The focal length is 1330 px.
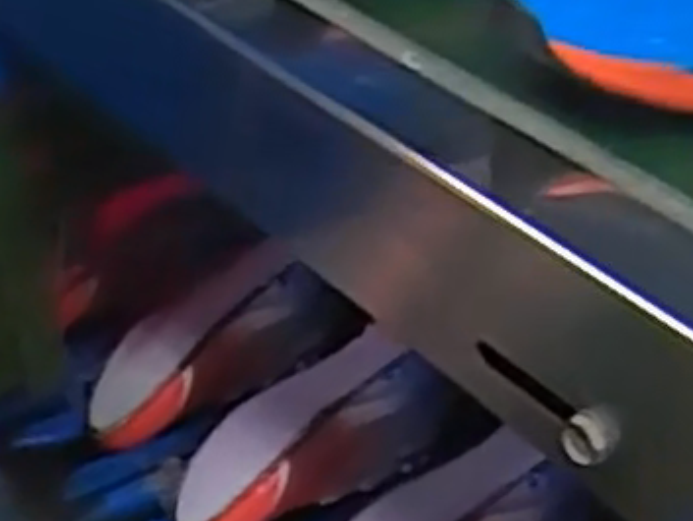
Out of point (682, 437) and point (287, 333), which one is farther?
point (287, 333)

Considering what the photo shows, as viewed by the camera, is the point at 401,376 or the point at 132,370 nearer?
the point at 401,376

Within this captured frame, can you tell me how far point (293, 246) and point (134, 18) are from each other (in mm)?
373

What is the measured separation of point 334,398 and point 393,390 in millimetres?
38

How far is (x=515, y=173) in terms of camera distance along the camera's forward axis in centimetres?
43.5

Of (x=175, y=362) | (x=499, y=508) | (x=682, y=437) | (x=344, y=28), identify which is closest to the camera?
(x=344, y=28)

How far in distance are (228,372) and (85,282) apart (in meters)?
0.13

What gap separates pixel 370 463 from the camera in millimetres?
863

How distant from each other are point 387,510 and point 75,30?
33.5 centimetres

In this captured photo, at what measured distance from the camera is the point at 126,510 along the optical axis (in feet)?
2.87

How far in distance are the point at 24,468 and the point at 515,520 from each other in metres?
0.36

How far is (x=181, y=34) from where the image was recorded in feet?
1.76

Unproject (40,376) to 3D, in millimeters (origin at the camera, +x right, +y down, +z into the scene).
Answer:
(-212, 82, 956)

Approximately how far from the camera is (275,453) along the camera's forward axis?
2.756ft

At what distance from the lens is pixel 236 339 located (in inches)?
36.76

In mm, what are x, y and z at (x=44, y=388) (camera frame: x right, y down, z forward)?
(-209, 90, 955)

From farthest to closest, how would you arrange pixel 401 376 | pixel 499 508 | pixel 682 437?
pixel 401 376, pixel 499 508, pixel 682 437

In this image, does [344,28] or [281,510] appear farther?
[281,510]

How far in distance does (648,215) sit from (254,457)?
19.56 inches

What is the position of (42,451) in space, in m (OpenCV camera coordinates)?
(-0.209, 0.132, 0.946)

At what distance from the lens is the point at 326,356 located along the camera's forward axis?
0.90 m

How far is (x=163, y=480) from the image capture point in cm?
88.7

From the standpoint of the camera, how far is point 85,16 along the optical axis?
62.0 centimetres
